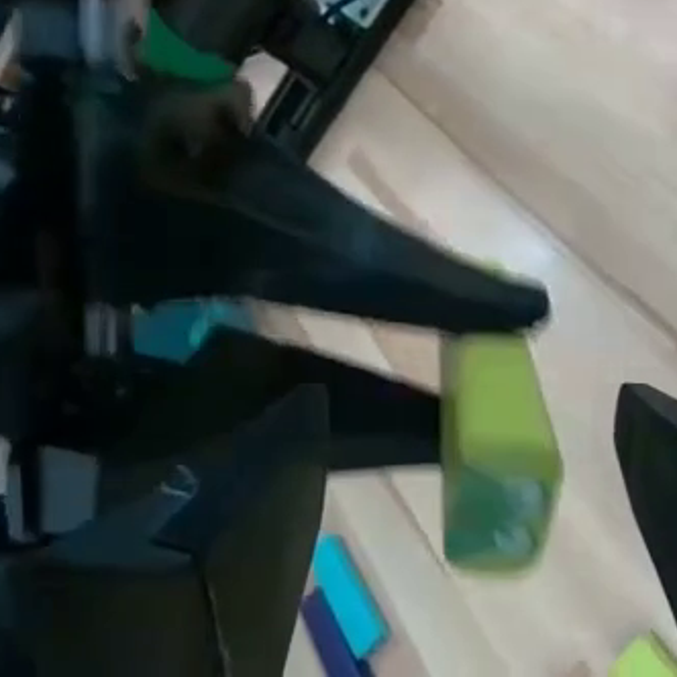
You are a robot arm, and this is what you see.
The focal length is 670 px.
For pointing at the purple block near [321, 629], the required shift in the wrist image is down.
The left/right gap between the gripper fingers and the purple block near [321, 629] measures 8 cm left.
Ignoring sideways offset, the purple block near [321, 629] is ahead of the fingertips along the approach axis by 23 cm.
